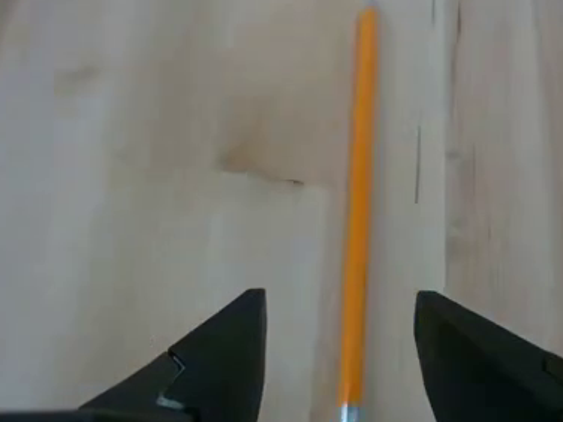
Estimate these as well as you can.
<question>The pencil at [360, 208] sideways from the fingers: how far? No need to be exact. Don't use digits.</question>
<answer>Right: fourteen millimetres.</answer>
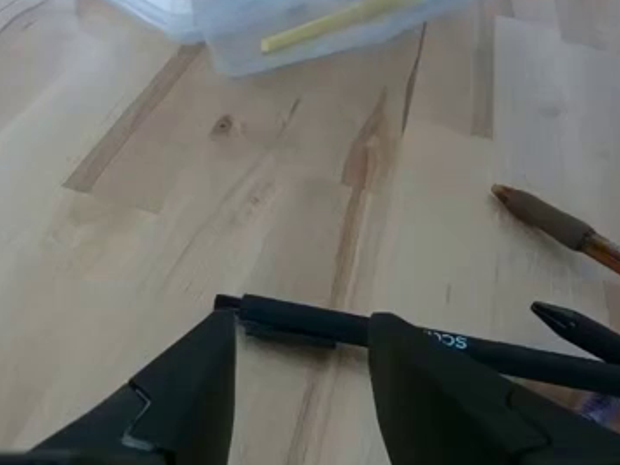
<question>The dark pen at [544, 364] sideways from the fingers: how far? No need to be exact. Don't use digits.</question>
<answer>Right: eighty-five millimetres.</answer>
